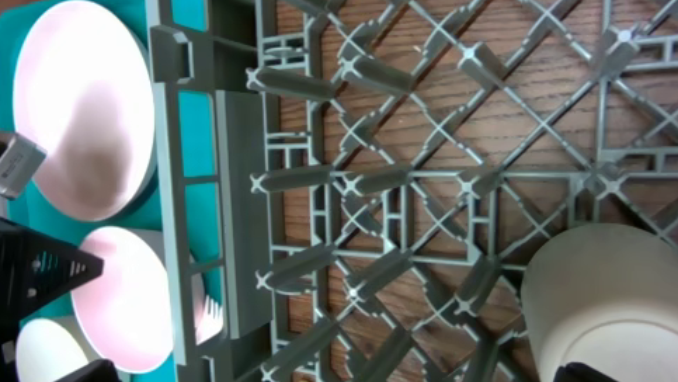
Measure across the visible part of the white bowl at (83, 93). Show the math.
Actual size ≈ 18.6 cm
Opposite edges: (83, 0), (83, 219)
Size in pixels = 219 − 0 = 219 px
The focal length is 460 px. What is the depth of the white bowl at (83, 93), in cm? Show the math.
Depth = focal length × actual size / size in pixels = 460 × 18.6 / 219 = 39.1 cm
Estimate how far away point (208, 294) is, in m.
0.375
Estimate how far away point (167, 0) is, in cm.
23.7
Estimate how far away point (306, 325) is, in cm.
34.1
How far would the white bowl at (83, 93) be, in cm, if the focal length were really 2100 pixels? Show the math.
Depth = focal length × actual size / size in pixels = 2100 × 18.6 / 219 = 178.4 cm
